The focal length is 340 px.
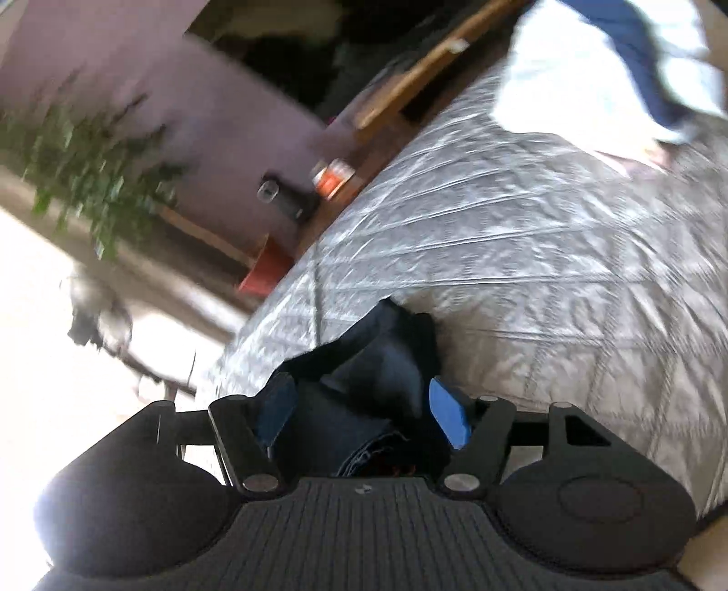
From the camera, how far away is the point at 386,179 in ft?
1.551

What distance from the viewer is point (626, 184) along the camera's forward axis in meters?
0.155

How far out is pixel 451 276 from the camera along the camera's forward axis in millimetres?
252

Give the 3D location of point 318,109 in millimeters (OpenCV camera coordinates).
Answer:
(-158, -683, 1046)

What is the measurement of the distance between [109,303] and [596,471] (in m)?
1.546

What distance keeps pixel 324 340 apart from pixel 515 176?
9.89 inches

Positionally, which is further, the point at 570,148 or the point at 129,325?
the point at 129,325

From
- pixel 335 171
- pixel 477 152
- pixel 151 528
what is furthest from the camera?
pixel 335 171

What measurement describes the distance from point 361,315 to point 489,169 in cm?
18.6

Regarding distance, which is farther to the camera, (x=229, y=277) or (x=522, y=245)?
(x=229, y=277)

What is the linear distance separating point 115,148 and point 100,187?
0.199 meters

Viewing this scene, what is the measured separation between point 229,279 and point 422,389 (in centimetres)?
145.4

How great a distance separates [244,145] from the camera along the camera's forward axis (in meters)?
1.310

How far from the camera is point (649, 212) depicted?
0.136 meters

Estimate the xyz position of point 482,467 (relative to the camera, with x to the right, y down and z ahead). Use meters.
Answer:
(0.024, 0.033, 0.060)

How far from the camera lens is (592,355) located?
137 mm

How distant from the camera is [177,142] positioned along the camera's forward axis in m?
1.226

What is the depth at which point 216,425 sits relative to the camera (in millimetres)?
77

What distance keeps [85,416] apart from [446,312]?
2585mm

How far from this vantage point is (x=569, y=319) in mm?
157

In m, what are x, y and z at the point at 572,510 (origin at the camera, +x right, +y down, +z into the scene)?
(0.036, 0.036, 0.042)

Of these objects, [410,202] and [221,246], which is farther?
[221,246]

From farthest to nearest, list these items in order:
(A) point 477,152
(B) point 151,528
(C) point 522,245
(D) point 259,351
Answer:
(D) point 259,351, (A) point 477,152, (C) point 522,245, (B) point 151,528
